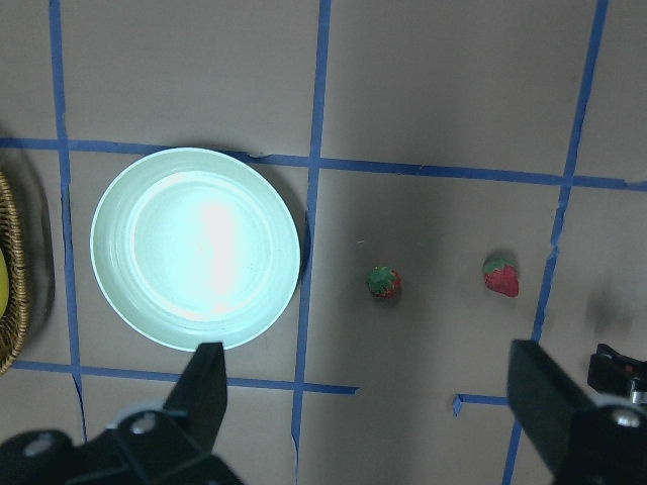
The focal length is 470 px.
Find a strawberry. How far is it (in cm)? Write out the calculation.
Position in the image: (499, 272)
Endpoints: (500, 259), (500, 292)
Apparent span = 292 − 259 = 33 px
True span ≈ 3.1 cm
Depth = focal length × true span ÷ apparent span = 470 × 3.1 ÷ 33 = 44.2 cm
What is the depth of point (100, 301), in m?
0.48
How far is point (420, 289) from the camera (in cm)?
47.1
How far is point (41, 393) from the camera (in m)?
0.51
